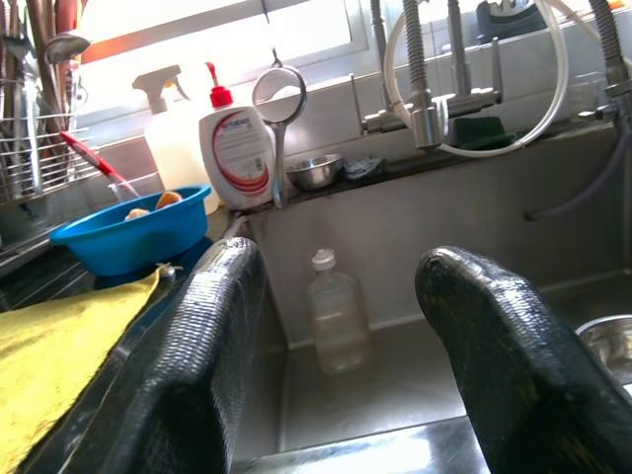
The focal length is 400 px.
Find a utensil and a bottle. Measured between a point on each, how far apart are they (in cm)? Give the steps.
Utensil: pixel (314, 173), depth ≈ 53.1 cm
Bottle: pixel (334, 296), depth ≈ 51.1 cm
Difference in the image plane ≈ 16.5 cm
Depth difference = 53.1 - 51.1 = 2.0 cm
Distance = √(difference in the image plane² + depth difference²) = √(16.5² + 2.0²) = 16.6 cm
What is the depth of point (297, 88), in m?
0.541
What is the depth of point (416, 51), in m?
0.330
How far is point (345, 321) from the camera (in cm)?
52.1
